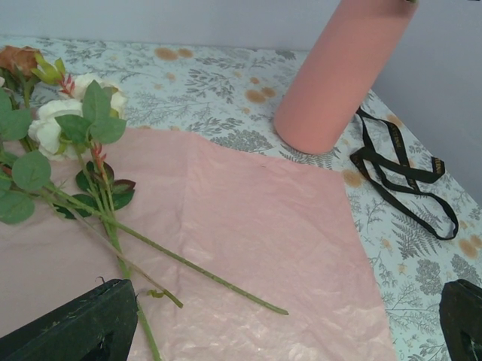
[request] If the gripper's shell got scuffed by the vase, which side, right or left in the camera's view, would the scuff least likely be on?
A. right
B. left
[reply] B
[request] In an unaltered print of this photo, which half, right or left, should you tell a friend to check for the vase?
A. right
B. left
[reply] A
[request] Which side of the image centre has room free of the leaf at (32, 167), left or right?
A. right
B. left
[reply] A
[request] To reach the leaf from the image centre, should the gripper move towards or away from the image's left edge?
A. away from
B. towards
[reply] B
